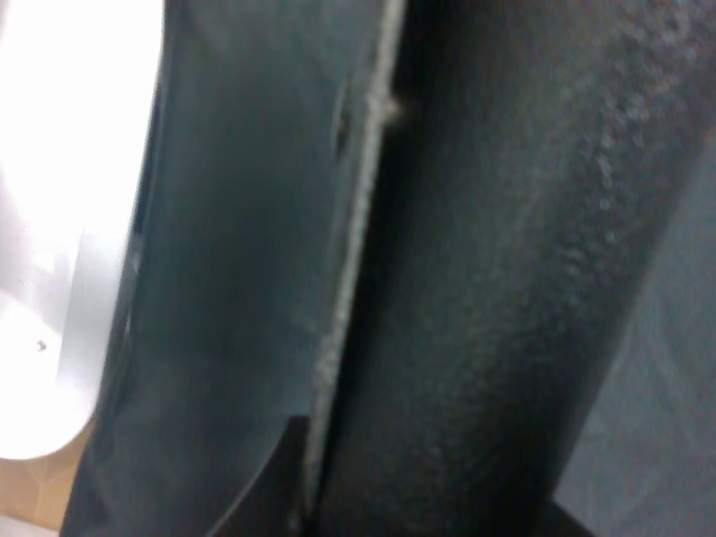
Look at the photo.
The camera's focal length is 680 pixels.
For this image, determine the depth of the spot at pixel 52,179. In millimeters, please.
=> ~325 millimeters
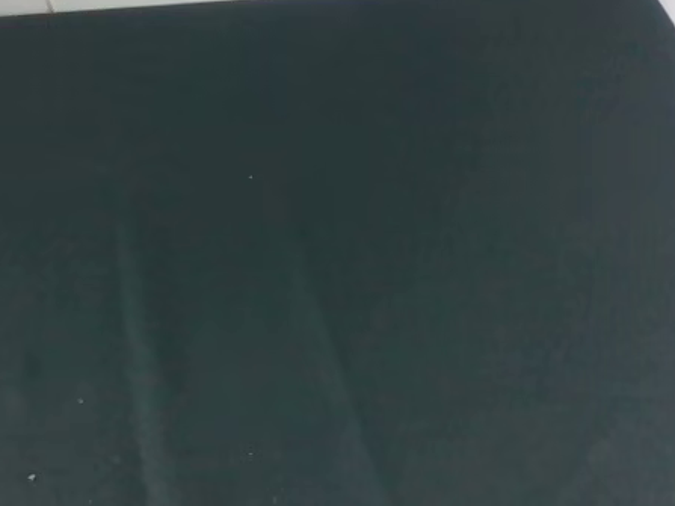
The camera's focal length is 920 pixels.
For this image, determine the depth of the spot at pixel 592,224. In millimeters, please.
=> ~516 millimeters
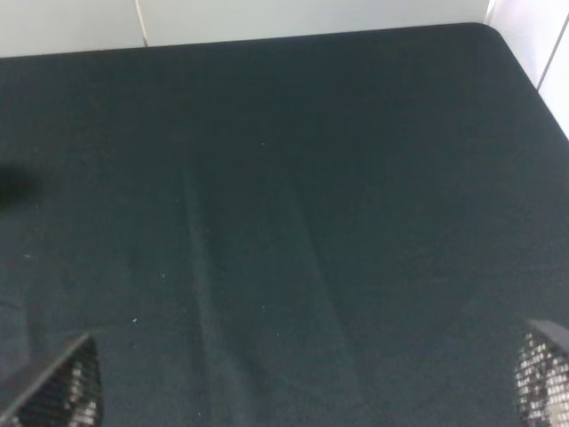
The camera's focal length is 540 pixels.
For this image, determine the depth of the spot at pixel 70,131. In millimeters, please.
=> ~548 millimeters
